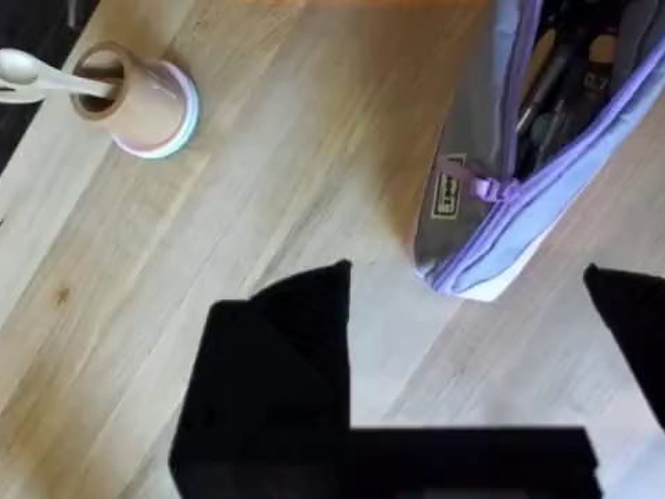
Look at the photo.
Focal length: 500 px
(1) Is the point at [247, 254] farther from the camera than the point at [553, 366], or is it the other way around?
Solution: The point at [247, 254]
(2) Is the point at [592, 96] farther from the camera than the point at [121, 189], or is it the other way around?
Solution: The point at [121, 189]
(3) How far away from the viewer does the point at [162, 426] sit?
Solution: About 411 millimeters
